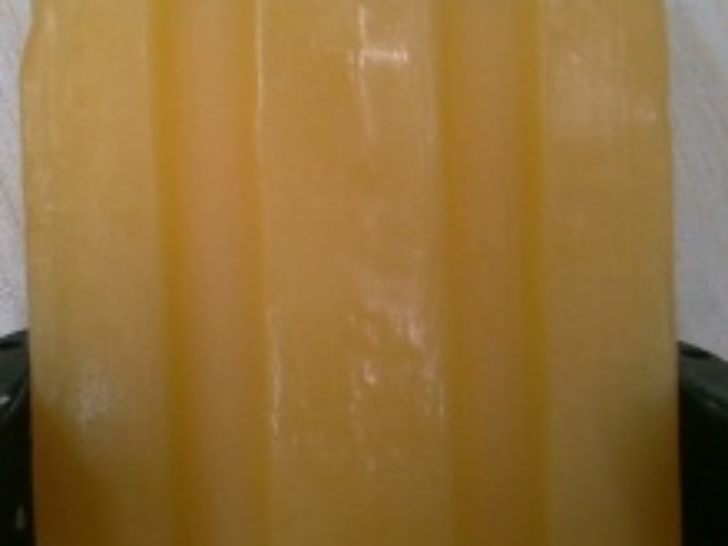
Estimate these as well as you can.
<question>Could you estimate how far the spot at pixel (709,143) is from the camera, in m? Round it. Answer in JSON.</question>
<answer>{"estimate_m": 0.12}</answer>
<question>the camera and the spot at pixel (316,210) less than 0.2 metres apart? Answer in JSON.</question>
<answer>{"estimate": true}</answer>
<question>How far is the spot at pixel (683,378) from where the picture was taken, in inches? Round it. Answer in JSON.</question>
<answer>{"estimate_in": 3}</answer>
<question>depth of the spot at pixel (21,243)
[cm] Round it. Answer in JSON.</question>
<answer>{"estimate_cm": 10}</answer>
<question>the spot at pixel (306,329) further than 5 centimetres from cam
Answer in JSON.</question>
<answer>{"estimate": true}</answer>
